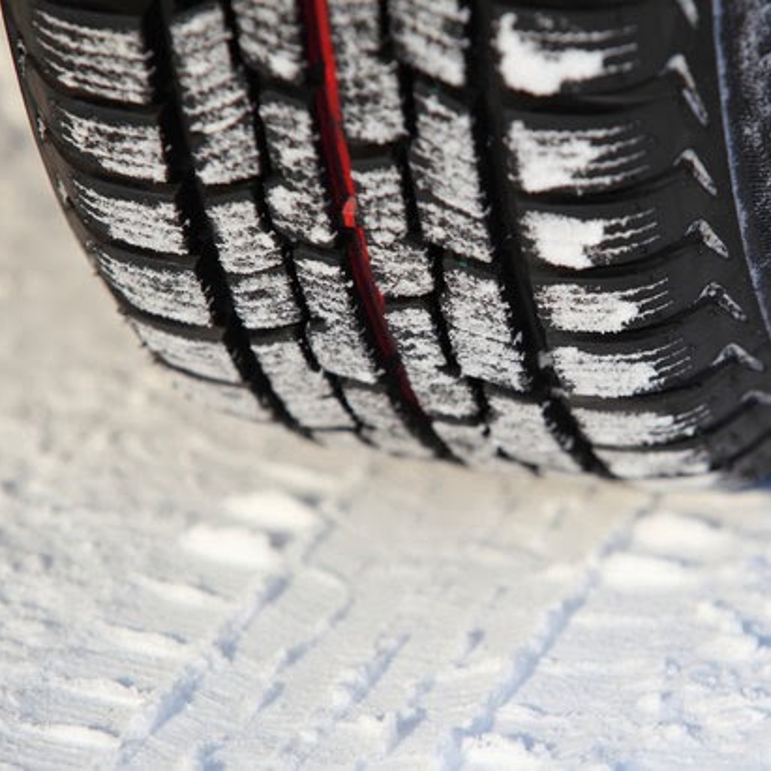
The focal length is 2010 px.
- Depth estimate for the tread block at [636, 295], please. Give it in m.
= 0.540
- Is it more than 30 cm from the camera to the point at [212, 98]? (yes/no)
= Yes.
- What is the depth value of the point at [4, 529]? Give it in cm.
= 65.0
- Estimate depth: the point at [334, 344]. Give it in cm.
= 57.1
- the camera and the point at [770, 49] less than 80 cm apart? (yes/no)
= Yes.
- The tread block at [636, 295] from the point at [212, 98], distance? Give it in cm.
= 12.3
